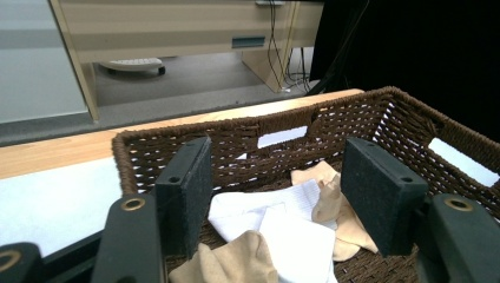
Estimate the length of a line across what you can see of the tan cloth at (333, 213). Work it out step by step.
True size ≈ 12.5 cm
Edge pixels: (311, 168), (354, 255)
Size in the image = √((354 − 311)² + (255 − 168)²) = 97 px
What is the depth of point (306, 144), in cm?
35.6
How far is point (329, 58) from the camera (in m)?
1.566
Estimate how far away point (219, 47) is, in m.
1.485
